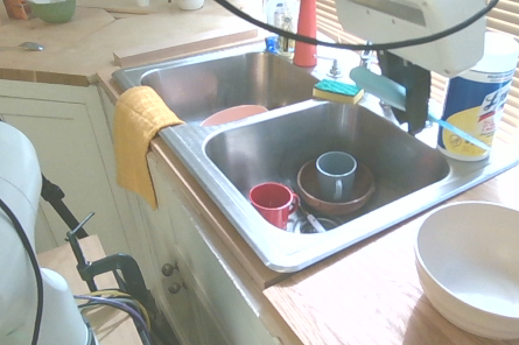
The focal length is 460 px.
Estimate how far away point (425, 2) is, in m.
0.34
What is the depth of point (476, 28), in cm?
35.0
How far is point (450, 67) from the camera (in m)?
0.36
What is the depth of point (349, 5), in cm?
47.6
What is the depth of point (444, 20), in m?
0.34
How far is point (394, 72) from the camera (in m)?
0.47
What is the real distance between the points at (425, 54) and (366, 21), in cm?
9.8
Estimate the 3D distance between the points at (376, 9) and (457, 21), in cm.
10.6
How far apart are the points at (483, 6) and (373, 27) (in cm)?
12.2
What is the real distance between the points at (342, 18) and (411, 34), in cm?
13.8
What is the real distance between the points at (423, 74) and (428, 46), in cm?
7.0
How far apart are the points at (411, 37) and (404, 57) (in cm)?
4.1
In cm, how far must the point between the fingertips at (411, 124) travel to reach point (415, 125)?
2.0
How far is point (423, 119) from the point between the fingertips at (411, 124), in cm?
2.2
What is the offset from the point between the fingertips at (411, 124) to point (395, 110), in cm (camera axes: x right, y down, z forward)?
-1.8, -1.5, -0.5
